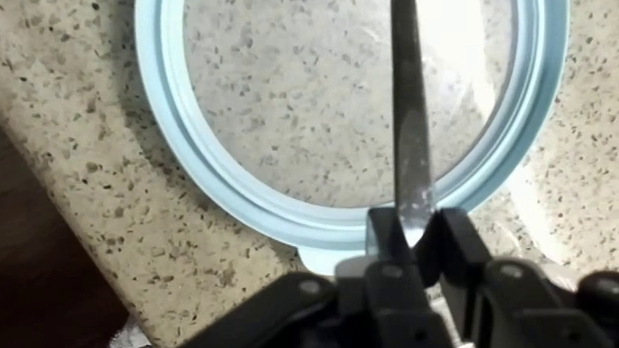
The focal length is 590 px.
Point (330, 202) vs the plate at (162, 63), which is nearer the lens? the plate at (162, 63)
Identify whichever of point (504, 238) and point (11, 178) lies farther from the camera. point (11, 178)
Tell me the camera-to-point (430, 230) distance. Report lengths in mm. 165 mm
